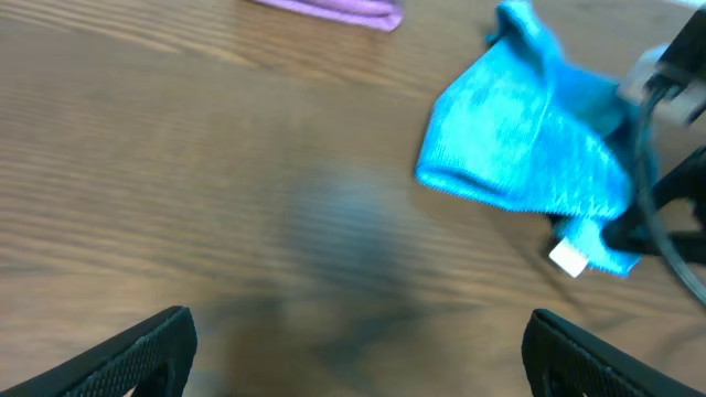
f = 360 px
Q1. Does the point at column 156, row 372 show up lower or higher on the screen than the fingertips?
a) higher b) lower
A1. b

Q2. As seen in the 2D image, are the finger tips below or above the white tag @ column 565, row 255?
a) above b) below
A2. b

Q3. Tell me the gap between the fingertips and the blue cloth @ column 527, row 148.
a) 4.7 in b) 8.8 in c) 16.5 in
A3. b

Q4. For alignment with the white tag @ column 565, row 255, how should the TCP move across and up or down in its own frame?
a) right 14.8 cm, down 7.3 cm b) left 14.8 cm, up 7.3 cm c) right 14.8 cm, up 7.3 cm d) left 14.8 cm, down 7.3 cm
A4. a

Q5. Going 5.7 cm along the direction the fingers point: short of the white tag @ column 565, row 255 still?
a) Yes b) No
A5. a

